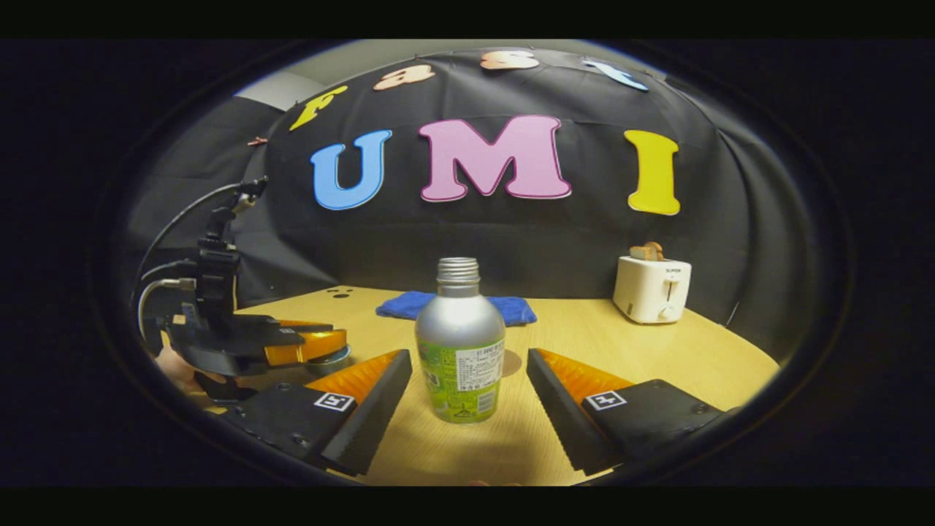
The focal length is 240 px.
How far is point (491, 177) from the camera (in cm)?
57.4
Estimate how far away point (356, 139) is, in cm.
62.0
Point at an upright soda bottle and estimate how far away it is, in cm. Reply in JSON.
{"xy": [459, 343], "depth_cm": 16.4}
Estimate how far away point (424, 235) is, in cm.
67.7
